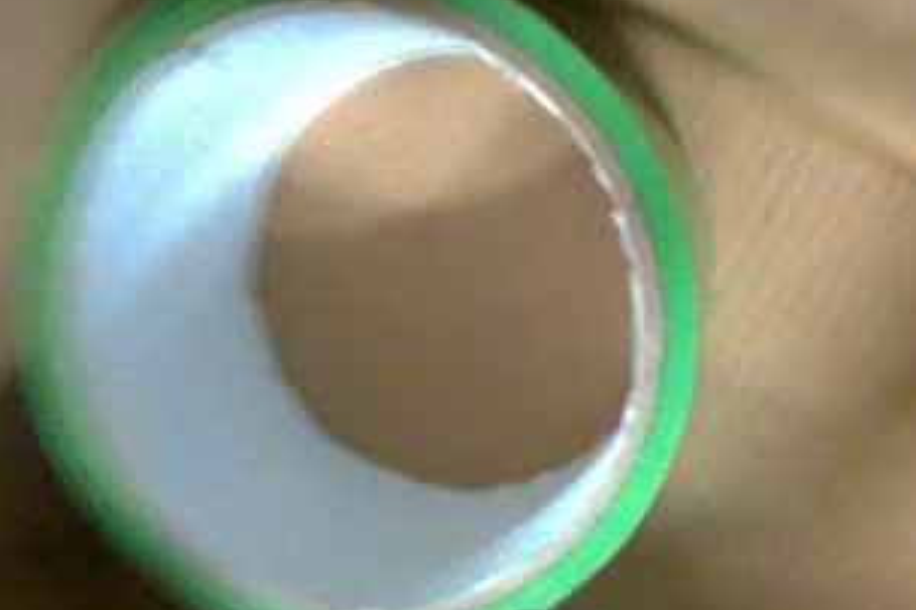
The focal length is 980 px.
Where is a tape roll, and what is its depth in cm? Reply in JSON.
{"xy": [352, 563], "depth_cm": 14.4}
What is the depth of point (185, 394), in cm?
14.9
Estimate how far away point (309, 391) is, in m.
0.177
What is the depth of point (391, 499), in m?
0.167
